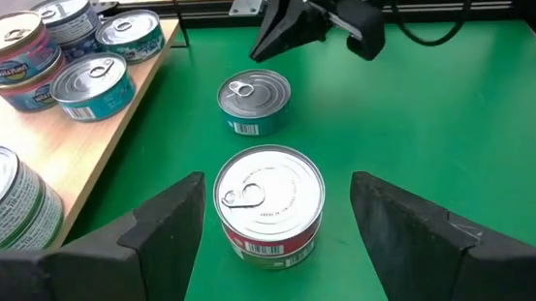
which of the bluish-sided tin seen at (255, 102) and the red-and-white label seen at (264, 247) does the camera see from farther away the bluish-sided tin
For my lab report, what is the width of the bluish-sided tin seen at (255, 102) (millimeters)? roughly 81 mm
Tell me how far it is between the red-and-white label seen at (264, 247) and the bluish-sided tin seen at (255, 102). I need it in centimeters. roughly 17.7 cm
